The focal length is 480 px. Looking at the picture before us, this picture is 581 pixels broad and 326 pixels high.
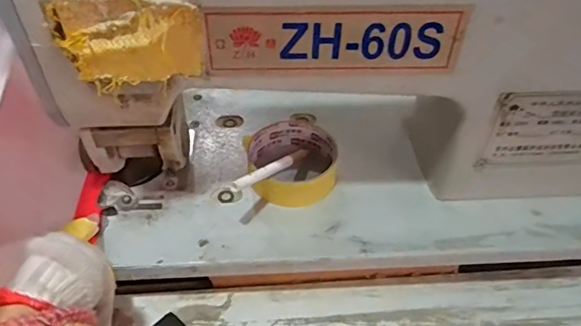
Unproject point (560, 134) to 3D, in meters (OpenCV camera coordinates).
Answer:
(0.214, -0.022, 0.378)

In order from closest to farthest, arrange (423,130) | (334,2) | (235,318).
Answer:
1. (334,2)
2. (235,318)
3. (423,130)

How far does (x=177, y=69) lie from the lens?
1.027 feet

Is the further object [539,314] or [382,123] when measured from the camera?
[382,123]

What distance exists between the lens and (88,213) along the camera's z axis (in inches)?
15.74

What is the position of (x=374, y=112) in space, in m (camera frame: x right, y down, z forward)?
(0.087, -0.052, 0.492)

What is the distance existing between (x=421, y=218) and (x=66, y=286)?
0.277 meters

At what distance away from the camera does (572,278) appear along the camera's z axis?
0.434 m

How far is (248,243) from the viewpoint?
389 mm

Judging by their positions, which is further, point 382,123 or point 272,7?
point 382,123

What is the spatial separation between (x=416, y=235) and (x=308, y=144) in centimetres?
13.5

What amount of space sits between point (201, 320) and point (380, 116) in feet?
0.860

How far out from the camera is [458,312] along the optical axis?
1.332 ft

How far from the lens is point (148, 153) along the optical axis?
43.2 cm

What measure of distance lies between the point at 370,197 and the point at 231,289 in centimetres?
14.7

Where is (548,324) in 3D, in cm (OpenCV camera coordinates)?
(21.8, 13.6, 40.1)

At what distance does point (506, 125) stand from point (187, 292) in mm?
296

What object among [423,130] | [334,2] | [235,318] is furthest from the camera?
[423,130]

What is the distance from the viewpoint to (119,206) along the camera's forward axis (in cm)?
40.8

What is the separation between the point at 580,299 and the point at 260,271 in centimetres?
28.4

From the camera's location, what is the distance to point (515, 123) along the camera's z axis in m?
0.366

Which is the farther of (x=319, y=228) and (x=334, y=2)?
(x=319, y=228)

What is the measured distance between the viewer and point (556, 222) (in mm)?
405
